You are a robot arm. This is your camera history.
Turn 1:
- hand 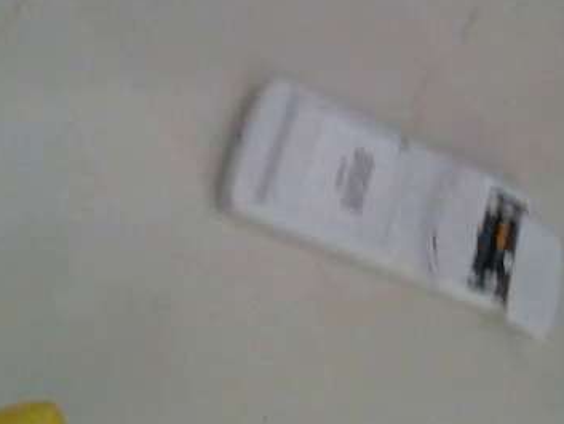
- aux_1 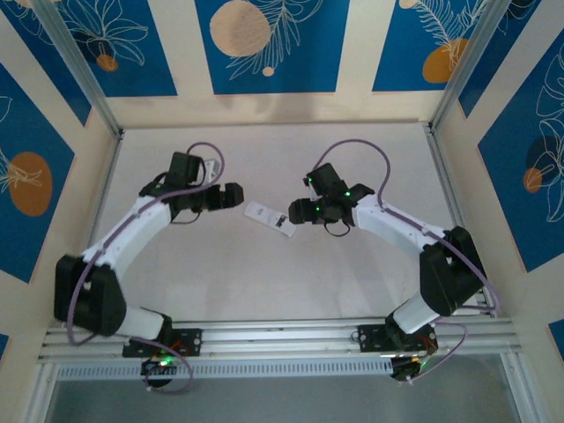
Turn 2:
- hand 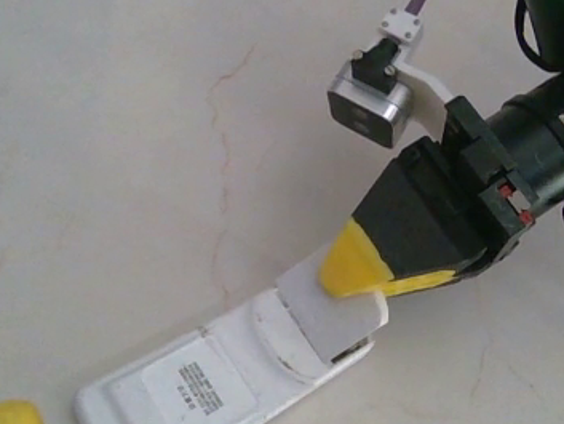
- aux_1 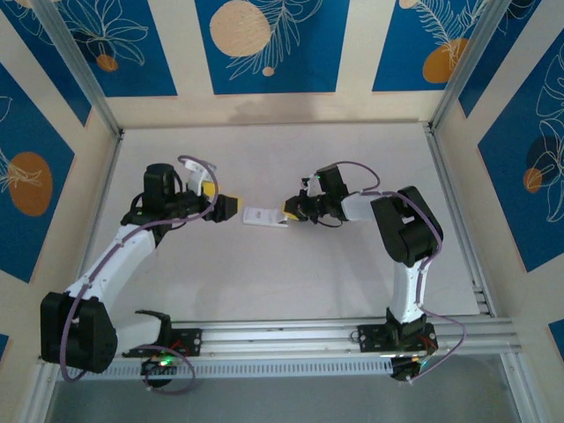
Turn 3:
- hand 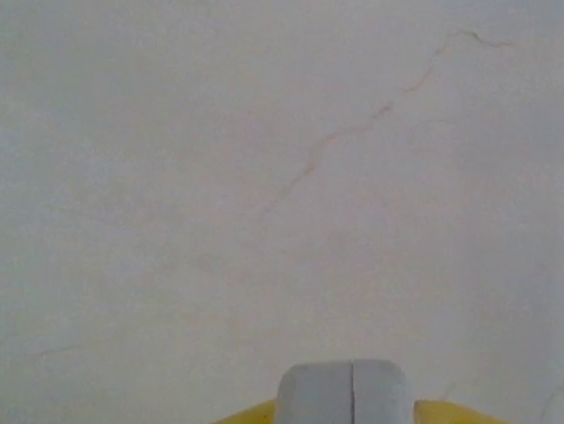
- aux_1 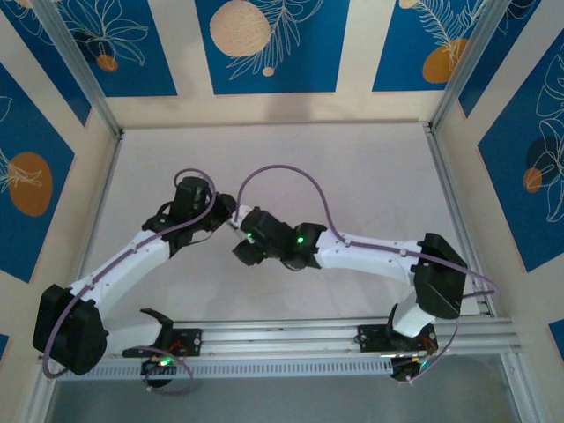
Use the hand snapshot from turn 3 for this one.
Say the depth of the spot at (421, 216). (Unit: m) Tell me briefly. About 0.342 meters.
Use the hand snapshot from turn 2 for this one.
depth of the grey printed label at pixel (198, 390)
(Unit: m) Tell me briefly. 0.287 meters.
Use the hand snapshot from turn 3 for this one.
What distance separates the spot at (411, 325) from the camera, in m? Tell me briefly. About 0.336 meters from the camera.
